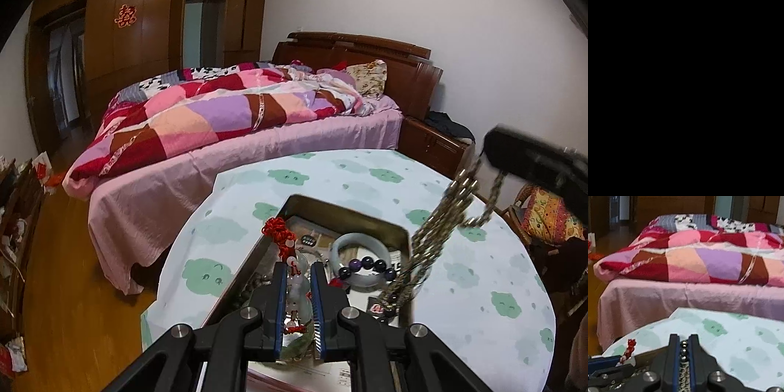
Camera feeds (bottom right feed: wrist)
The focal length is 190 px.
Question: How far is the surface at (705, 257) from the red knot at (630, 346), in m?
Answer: 0.804 m

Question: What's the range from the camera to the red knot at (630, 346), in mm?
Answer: Maybe 216 mm.

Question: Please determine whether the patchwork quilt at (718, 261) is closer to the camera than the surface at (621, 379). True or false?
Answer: False

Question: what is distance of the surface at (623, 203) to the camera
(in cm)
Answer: About 416.1 cm from the camera.

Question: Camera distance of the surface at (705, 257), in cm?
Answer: Approximately 96.1 cm.

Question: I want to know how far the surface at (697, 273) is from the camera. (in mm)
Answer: Close to 930 mm.

